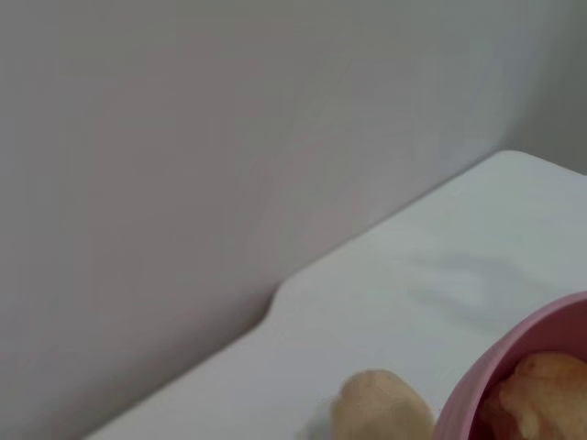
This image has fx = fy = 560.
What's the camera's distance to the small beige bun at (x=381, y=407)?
29.0 cm
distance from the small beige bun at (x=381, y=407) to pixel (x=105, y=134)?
19.4 cm
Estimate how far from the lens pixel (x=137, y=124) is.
28.1 cm
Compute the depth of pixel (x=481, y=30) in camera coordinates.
49.9 cm
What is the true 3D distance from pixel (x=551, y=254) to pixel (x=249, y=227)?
28.3 cm
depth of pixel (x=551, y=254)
49.7 cm
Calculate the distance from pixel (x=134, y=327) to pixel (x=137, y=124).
13.4 cm
